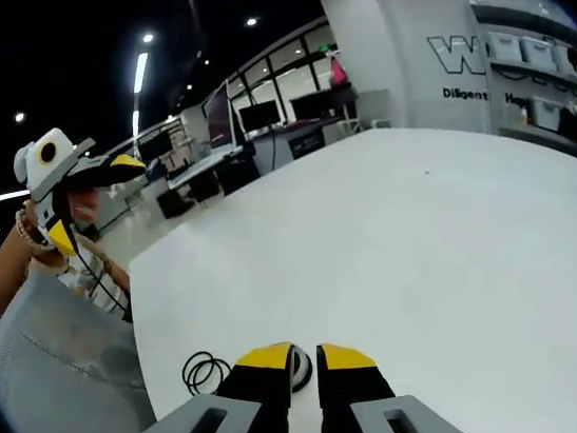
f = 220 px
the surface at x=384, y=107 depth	1.97 m
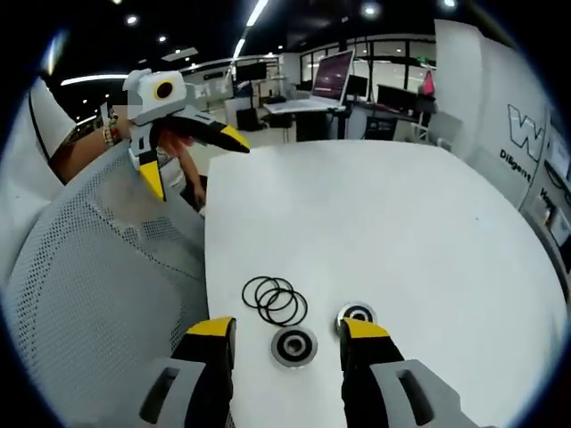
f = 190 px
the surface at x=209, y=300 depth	0.20 m
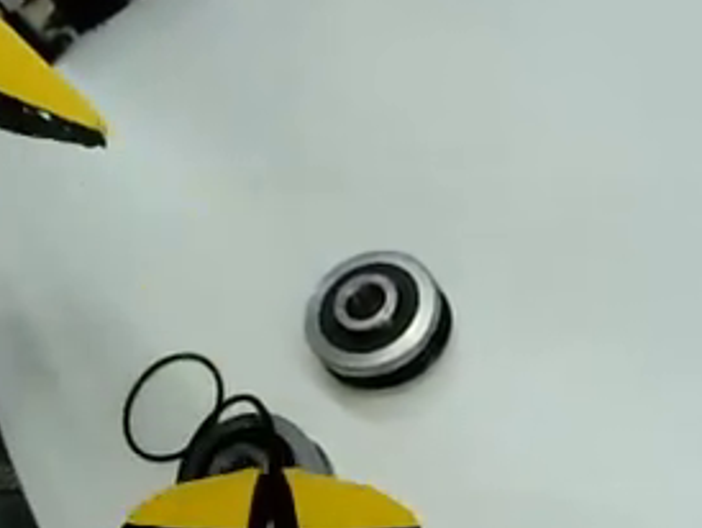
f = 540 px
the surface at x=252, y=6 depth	0.38 m
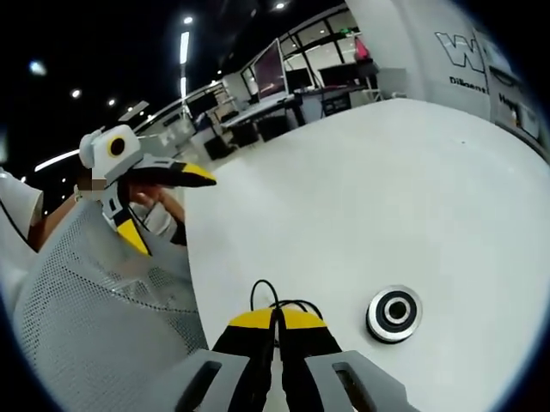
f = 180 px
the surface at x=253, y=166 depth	0.40 m
